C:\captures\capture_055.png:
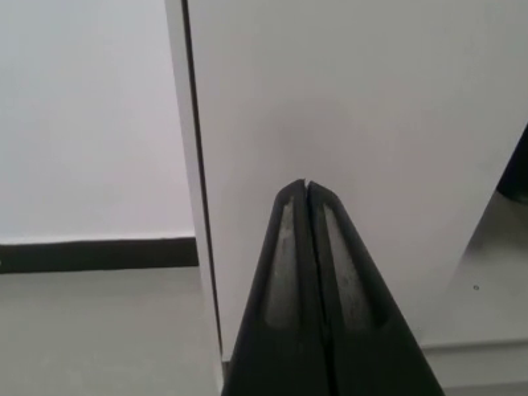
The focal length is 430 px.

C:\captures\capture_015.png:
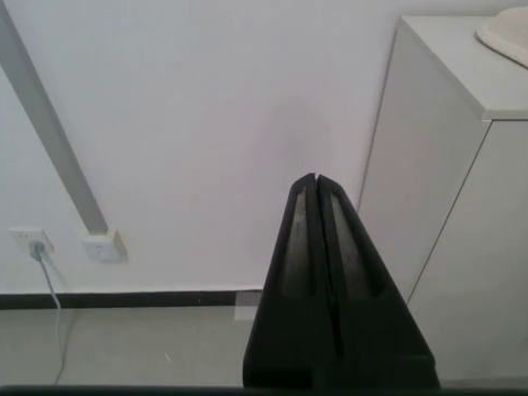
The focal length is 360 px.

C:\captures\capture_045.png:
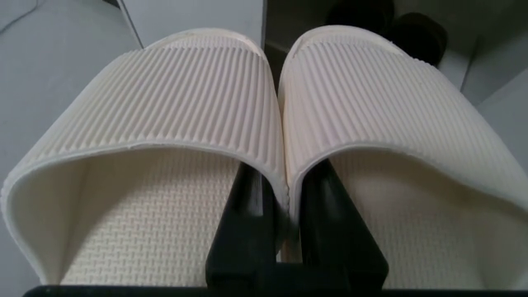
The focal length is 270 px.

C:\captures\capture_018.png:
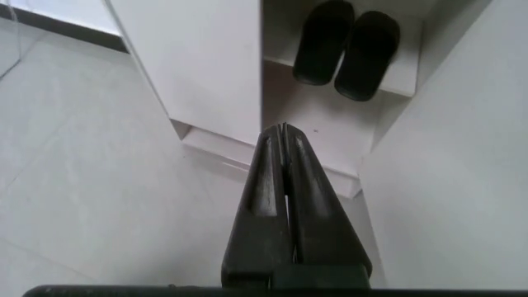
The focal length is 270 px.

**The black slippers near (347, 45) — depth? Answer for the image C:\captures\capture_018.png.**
I'd say 517 millimeters.

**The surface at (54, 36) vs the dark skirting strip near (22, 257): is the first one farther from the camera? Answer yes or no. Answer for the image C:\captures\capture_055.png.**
No.

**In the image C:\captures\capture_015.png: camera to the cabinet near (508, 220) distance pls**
It's roughly 349 millimeters from the lens.

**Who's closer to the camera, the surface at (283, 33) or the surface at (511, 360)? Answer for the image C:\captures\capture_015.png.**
The surface at (283, 33) is closer.

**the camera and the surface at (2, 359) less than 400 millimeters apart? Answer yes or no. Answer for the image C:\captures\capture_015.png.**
No.

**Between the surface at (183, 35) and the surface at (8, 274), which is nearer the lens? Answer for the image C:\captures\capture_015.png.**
Going with the surface at (183, 35).

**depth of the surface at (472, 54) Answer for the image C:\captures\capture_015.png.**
Around 364 millimeters.

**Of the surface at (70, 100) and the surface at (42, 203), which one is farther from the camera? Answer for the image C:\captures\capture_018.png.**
Looks like the surface at (70, 100).

